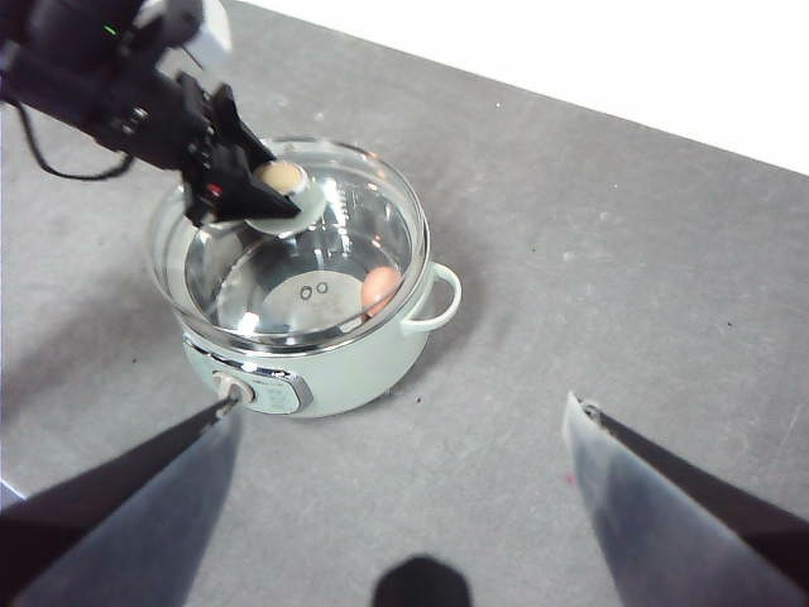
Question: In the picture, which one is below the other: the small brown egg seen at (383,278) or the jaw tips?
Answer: The jaw tips.

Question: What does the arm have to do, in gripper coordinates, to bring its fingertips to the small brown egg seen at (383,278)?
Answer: Left by 1.2 in; down by 4.2 in; forward by 16.3 in.

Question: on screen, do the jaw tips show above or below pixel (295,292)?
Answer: Below.

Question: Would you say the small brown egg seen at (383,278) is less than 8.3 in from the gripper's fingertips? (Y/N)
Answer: N.

